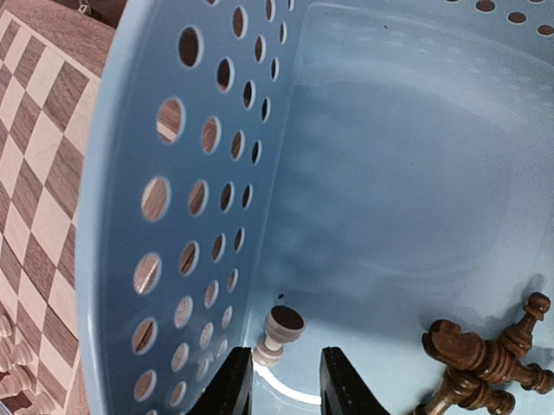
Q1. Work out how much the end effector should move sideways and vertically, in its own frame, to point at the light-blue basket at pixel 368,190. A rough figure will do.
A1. right by 3 cm; up by 5 cm

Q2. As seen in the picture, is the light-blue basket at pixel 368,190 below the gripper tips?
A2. no

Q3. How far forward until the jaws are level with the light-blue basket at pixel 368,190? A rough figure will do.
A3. 4 cm

